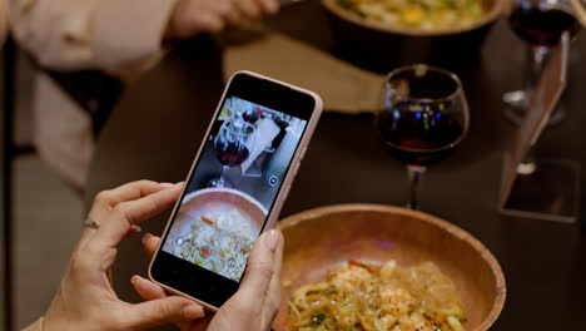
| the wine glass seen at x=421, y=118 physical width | 9.3 centimetres |
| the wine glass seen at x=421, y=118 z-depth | 100.4 centimetres |
